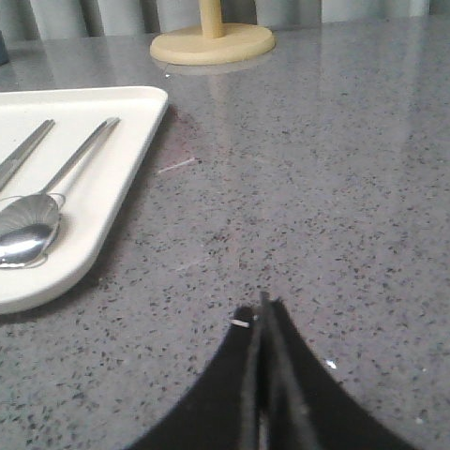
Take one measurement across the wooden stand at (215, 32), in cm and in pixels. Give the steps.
Actual span ≈ 12.6 cm
Opposite edges: (172, 32), (271, 32)
Span in pixels = 271 - 172 = 99 px
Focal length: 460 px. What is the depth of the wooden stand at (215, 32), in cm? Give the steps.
Depth = focal length * actual span / span in pixels = 460 * 12.6 / 99 = 58.5 cm
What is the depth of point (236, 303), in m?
0.199
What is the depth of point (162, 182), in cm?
29.2
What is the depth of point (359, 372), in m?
0.167
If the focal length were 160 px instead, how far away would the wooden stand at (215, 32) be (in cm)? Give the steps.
Depth = focal length * actual span / span in pixels = 160 * 12.6 / 99 = 20.4 cm
